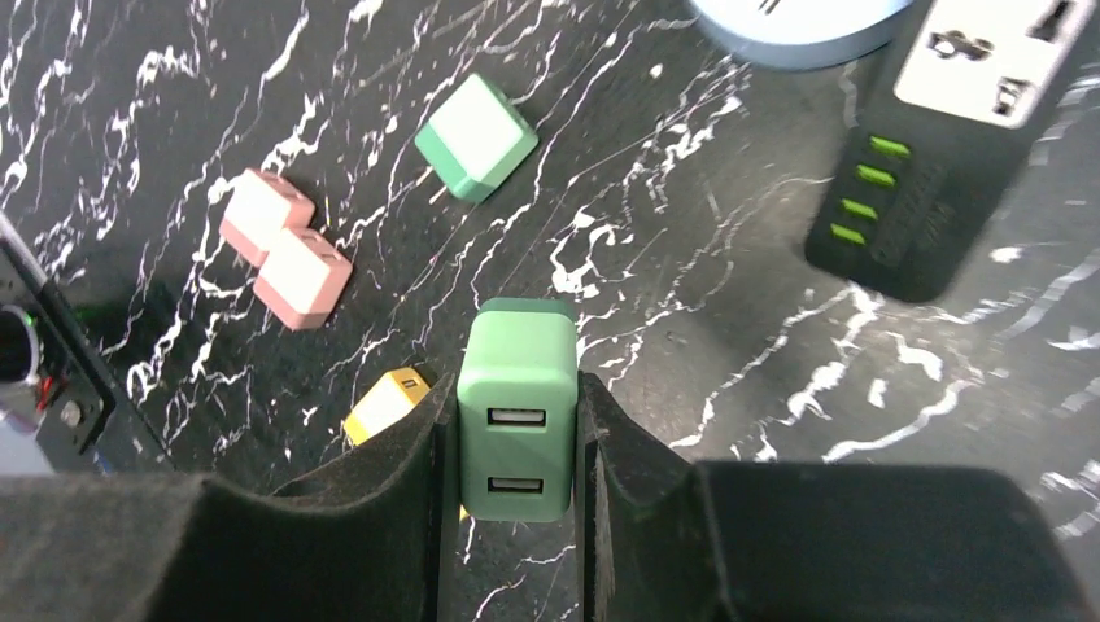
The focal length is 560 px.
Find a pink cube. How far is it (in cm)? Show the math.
Location: (269, 207)
Opposite edges: (229, 243), (290, 183)
Apparent span = √((290 - 229)² + (243 - 183)²) = 86 px
Actual span ≈ 5.0 cm
Distance = focal length × actual span / apparent span = 560 × 5.0 / 86 = 32.6 cm
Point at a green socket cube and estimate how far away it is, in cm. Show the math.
Location: (475, 141)
Opposite edges: (439, 175), (510, 105)
Apparent span = √((510 - 439)² + (175 - 105)²) = 100 px
Actual span ≈ 4.6 cm
Distance = focal length × actual span / apparent span = 560 × 4.6 / 100 = 25.8 cm
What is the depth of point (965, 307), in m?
0.21
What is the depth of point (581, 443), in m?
0.09
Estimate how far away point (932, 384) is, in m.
0.22
